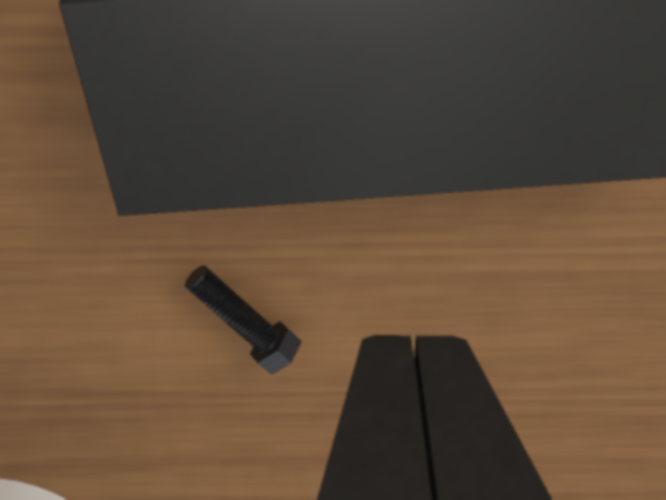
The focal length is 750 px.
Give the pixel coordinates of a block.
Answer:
(396,95)

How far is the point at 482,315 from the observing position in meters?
0.262

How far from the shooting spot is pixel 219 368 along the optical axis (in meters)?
0.275

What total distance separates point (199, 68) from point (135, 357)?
0.131 metres

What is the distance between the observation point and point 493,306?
0.260 m

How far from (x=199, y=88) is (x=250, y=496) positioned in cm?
19.8

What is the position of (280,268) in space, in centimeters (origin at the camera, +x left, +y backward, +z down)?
(1.7, -25.0, 0.6)

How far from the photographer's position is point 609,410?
0.290 meters

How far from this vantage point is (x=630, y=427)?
0.968 feet

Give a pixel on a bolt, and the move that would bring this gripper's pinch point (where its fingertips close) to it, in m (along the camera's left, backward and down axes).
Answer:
(246, 321), offset (0.040, -0.136, 0.009)

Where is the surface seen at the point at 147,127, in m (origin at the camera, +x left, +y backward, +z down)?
(0.046, -0.186, -0.030)

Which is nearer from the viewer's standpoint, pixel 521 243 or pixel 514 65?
pixel 514 65

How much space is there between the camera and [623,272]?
0.252 metres

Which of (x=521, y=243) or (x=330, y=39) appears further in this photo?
(x=521, y=243)

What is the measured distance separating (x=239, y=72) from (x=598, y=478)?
0.234 meters

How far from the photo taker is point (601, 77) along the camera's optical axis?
0.179m

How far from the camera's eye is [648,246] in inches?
9.69

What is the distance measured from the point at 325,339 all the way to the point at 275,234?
48mm
